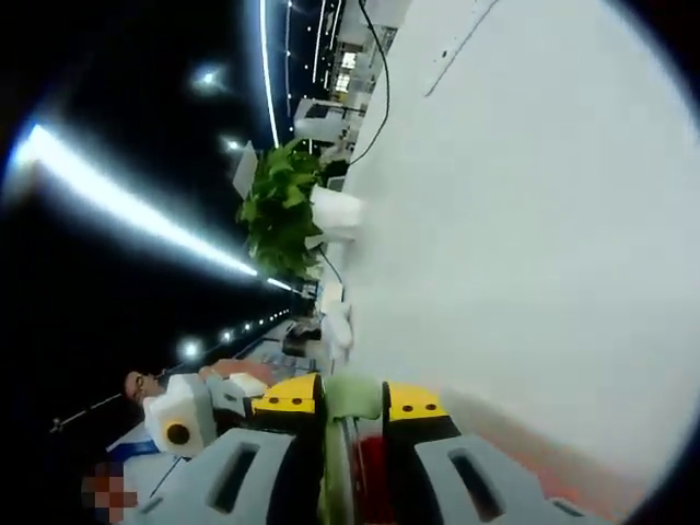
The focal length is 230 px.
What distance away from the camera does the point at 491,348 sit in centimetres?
9.4

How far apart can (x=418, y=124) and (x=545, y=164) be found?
0.210 meters

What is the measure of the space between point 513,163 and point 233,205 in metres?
4.484

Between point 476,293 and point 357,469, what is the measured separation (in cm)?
10.3

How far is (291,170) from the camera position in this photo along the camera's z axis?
45.2cm

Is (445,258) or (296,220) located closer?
(445,258)

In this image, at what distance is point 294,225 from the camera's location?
0.495 metres

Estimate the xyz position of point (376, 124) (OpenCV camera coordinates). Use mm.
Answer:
(37, -416, 560)

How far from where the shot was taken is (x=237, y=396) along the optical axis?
0.439ft

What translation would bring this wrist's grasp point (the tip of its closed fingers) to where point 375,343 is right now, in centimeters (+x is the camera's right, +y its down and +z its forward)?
(0.4, 4.1, 16.6)

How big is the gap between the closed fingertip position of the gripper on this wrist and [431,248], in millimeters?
99

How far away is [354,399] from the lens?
94mm

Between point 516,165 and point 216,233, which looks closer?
point 516,165

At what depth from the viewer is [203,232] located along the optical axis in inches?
117.21

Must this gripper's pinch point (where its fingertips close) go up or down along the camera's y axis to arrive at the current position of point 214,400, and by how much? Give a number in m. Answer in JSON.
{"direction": "down", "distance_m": 0.056}

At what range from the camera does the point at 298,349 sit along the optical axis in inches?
33.54

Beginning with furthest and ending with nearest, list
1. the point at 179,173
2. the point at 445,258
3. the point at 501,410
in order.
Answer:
the point at 179,173
the point at 445,258
the point at 501,410

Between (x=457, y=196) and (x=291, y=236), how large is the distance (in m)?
0.428

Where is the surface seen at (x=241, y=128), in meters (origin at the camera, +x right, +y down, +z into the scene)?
(-2.192, -2.548, 3.126)

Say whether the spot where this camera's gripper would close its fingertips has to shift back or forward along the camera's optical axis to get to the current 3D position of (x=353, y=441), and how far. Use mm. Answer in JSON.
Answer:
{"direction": "back", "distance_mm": 56}

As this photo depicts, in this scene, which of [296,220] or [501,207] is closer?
[501,207]

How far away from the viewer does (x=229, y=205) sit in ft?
11.561

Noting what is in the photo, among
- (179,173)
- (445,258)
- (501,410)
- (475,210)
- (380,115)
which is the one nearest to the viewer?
(501,410)

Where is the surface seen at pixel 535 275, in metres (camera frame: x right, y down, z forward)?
(0.070, 0.002, 0.075)

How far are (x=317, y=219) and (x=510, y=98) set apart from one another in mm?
492

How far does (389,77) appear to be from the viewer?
45.2cm

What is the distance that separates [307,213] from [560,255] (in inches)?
19.22
